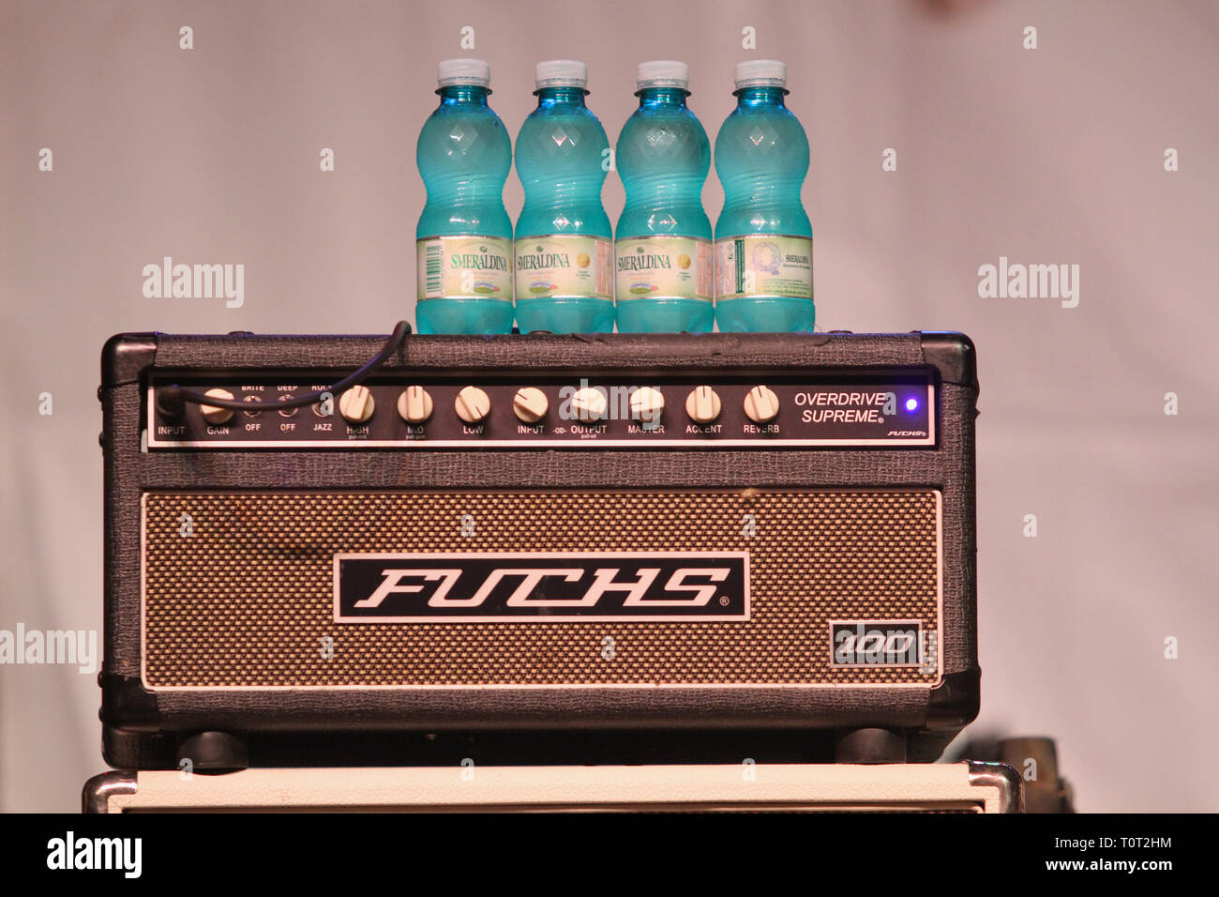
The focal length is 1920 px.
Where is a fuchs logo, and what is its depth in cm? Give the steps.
Position in the image: (543, 588)
Opposite edges: (334, 588), (747, 585)
Size in the image = sqrt((747 - 334)**2 + (588 - 585)**2) = 413 px
True size ~ 28.0 cm
Distance = focal length * true size / size in the image = 1920 * 28.0 / 413 = 130.2 cm
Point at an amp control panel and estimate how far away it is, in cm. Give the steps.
Position in the image: (553, 414)
Opposite edges: (145, 414), (931, 408)
Size in the image = sqrt((931 - 145)**2 + (414 - 408)**2) = 786 px
True size ~ 53.6 cm
Distance = focal length * true size / size in the image = 1920 * 53.6 / 786 = 130.9 cm
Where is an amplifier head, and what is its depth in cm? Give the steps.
Position in the image: (539, 535)
Opposite edges: (106, 547), (971, 528)
Size in the image = sqrt((971 - 106)**2 + (547 - 528)**2) = 865 px
True size ~ 58.7 cm
Distance = focal length * true size / size in the image = 1920 * 58.7 / 865 = 130.3 cm
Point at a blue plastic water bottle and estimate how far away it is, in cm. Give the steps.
Position in the image: (463, 210)
Opposite edges: (463, 59), (463, 332)
Size in the image = 332 - 59 = 273 px
True size ~ 21.5 cm
Distance = focal length * true size / size in the image = 1920 * 21.5 / 273 = 151.2 cm
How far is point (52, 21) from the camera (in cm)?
189.4
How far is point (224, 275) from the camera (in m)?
1.89
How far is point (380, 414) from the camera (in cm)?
130.5
